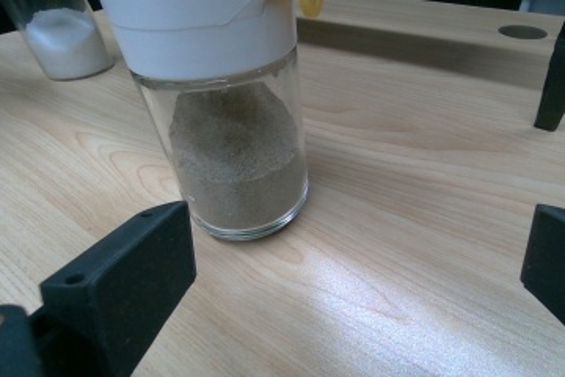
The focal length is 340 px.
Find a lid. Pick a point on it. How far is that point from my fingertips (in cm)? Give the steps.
Where the fingertips would meet: at (353, 208), depth ~ 11.2 cm
Lid: at (189, 40), depth ~ 9.6 cm
Ahead = object depth - fingertip depth = 9.6 - 11.2 = -1.6 cm
Right of the fingertips ~ -4.8 cm
Down from the fingertips ~ -4.9 cm
Straight-line distance = sqrt(ahead**2 + right**2 + down**2) = sqrt((-1.6)**2 + (-4.8)**2 + (-4.9)**2) = 7.0 cm
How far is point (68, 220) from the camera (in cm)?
16.9
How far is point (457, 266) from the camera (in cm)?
14.7
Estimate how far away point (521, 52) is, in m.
0.33
